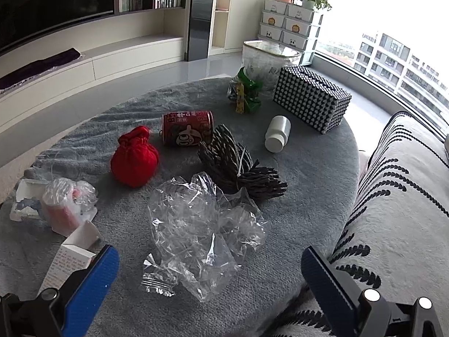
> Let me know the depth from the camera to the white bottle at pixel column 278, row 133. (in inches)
16.3
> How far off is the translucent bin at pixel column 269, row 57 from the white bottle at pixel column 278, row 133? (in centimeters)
26.1
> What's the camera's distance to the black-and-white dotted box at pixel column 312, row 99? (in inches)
18.9
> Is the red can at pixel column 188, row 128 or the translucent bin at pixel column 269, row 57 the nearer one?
red can
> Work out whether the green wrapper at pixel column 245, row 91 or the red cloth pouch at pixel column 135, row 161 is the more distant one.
green wrapper
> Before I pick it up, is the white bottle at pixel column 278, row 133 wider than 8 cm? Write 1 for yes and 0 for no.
0
